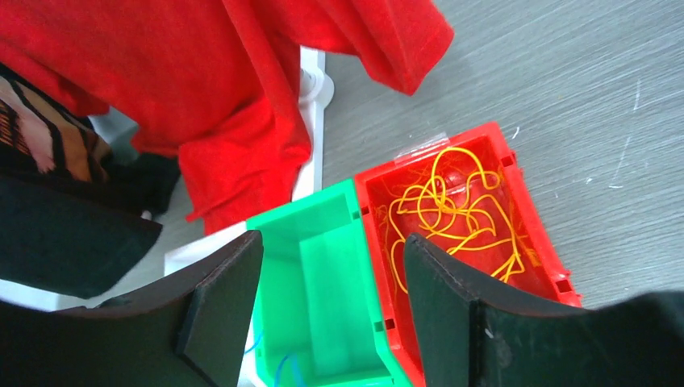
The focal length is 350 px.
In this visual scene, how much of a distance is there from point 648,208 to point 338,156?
284 mm

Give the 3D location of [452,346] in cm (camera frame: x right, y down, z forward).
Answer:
(2.9, 3.8, 8.8)

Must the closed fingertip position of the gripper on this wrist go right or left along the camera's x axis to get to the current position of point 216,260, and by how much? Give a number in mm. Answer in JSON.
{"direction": "left", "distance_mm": 35}

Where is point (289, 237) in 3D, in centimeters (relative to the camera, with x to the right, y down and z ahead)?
(-5.1, 4.2, 37.5)

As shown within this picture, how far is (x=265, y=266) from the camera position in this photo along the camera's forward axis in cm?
33.3

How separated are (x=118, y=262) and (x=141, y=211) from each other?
21.8 cm

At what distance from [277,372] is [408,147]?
24.9 cm

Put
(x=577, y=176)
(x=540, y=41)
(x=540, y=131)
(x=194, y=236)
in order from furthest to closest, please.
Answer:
(x=194, y=236) > (x=540, y=41) > (x=540, y=131) > (x=577, y=176)

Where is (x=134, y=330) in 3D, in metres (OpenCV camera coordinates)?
(-0.034, 0.022, 0.057)

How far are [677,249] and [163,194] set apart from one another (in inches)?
23.37

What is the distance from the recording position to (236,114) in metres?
0.464

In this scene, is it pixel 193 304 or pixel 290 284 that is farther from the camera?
pixel 290 284

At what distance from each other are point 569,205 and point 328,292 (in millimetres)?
234

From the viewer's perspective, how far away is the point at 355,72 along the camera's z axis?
17.19 inches

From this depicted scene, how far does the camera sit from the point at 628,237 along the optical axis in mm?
258

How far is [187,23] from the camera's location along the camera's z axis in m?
0.303

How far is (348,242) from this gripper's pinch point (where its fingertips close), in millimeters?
223

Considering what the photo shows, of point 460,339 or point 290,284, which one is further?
point 290,284

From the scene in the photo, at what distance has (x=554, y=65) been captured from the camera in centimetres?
32.2

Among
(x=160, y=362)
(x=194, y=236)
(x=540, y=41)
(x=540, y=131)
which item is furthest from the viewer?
(x=194, y=236)

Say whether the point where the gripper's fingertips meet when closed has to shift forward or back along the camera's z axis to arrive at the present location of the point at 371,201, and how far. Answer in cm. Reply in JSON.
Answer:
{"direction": "forward", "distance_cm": 13.9}

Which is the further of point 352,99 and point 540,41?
point 352,99

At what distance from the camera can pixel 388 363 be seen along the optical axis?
0.822 feet

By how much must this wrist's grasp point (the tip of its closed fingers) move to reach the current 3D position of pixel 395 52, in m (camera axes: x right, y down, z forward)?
(0.043, -0.118, 0.090)

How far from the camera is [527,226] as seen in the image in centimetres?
22.6

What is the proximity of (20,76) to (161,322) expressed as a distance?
0.557 m

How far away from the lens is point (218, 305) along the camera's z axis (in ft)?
0.315
